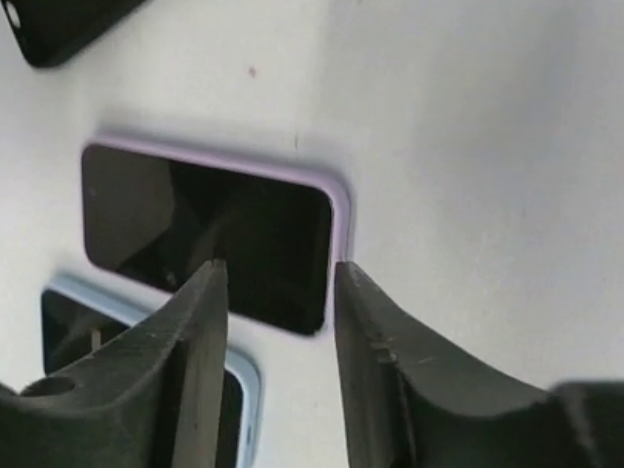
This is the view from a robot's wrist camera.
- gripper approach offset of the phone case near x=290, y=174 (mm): 92
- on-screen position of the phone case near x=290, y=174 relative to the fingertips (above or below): above
